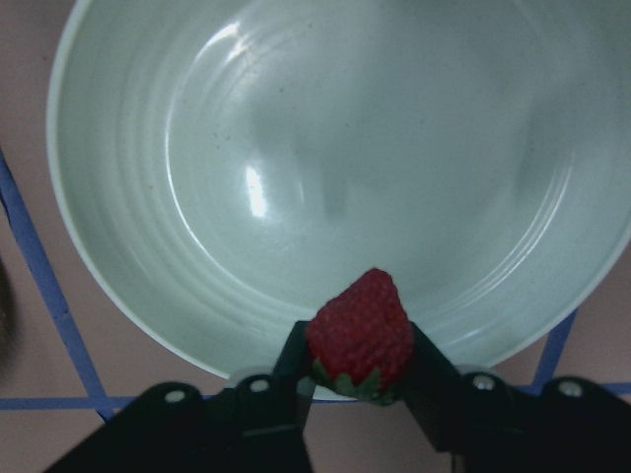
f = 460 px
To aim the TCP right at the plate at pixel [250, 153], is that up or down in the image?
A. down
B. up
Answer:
B
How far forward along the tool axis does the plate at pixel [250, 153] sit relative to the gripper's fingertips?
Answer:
17mm.
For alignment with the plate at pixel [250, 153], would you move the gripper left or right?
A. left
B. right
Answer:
A
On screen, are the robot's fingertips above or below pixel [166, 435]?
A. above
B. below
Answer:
A
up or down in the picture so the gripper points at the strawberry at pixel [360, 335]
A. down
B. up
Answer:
B
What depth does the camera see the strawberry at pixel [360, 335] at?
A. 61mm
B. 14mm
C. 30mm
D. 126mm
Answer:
D
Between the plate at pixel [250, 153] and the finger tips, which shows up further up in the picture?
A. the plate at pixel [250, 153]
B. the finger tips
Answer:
A
